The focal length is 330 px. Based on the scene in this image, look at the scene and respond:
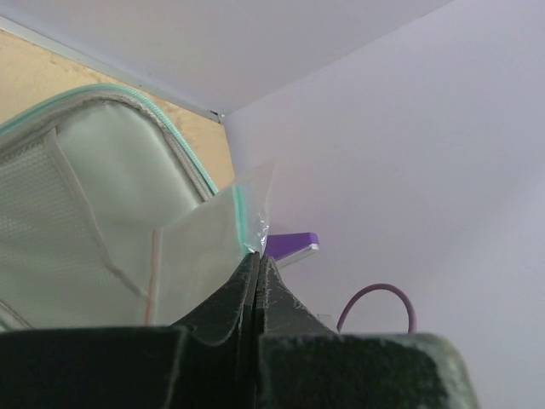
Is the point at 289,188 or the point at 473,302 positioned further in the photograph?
the point at 289,188

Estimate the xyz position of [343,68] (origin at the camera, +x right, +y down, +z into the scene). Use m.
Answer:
(0.154, -0.325, 0.775)

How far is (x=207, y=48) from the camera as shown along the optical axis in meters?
0.629

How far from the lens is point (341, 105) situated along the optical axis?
2.533 ft

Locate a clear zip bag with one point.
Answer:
[200, 247]

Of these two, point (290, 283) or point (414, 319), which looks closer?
point (414, 319)

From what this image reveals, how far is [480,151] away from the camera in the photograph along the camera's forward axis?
64.3 centimetres

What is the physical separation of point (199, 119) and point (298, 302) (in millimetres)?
759

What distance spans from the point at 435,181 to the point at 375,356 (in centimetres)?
72.0

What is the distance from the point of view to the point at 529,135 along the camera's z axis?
0.607m

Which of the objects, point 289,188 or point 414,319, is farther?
point 289,188

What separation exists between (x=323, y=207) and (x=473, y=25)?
0.482 m

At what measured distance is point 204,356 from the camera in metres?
0.042

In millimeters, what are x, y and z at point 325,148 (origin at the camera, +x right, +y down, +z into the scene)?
(112, -138, 783)

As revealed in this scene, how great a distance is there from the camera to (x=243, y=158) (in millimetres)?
876

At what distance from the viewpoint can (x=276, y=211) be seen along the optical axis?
0.827 meters

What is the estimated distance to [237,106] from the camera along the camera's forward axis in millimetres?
876

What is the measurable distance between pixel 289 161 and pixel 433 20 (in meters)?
0.431
